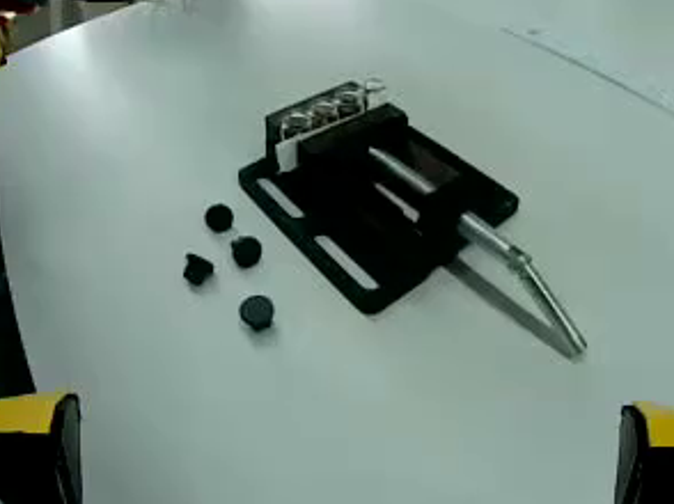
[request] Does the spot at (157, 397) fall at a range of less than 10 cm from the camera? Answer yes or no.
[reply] No.
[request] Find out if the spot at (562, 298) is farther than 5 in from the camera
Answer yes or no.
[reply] Yes.
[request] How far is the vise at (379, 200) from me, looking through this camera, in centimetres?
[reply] 29.2 cm.
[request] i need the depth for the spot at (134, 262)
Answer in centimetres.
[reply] 29.8 cm.
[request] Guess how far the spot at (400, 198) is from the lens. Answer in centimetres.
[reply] 29.3 cm.
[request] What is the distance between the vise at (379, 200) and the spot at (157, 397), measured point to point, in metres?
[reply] 0.171 m.
